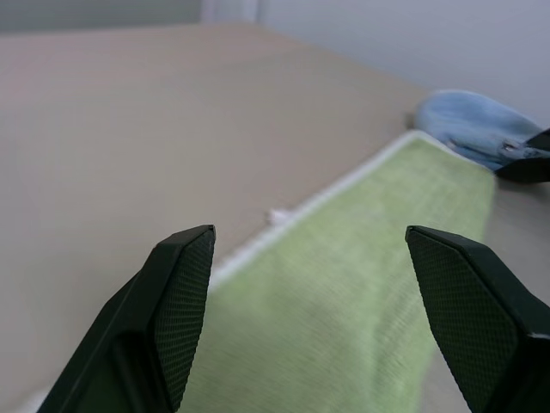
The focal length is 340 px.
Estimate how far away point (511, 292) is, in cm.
6.4
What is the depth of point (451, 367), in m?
0.079
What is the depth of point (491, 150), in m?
0.362
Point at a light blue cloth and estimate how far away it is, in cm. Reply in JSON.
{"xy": [479, 128], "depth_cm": 39.1}
